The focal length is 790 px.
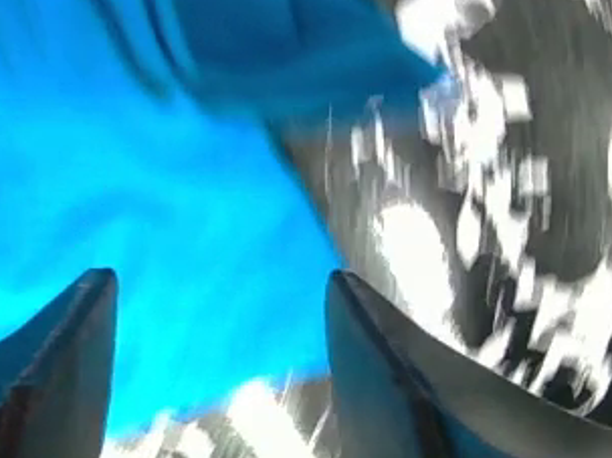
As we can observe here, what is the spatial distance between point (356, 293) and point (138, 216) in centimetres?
8.1

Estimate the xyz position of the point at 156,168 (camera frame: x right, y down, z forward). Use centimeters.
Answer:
(-3.6, -1.5, 18.7)

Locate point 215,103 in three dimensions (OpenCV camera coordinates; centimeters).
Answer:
(-2.0, -2.8, 17.2)

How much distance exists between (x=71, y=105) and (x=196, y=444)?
0.448 feet

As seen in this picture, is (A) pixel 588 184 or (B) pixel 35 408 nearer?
(B) pixel 35 408

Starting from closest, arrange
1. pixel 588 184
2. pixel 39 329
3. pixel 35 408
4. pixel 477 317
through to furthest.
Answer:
pixel 35 408
pixel 39 329
pixel 588 184
pixel 477 317

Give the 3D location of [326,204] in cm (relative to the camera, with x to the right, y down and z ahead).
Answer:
(0.5, -0.7, 20.9)

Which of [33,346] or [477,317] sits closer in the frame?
[33,346]

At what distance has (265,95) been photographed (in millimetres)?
171

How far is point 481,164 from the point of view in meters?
0.209

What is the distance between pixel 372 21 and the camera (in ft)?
0.559

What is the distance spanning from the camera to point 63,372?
0.326 feet

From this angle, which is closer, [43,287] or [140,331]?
[43,287]

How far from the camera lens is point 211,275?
0.703 feet

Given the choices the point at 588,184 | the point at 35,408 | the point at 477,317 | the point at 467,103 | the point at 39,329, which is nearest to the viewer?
the point at 35,408

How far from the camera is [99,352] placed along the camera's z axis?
0.416 feet

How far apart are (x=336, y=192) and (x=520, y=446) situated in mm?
138

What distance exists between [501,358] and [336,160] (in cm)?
9.8

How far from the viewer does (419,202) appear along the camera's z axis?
214 mm

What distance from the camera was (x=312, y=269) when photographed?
221 mm

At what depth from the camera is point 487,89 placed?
19.5cm

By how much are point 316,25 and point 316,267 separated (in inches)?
2.98
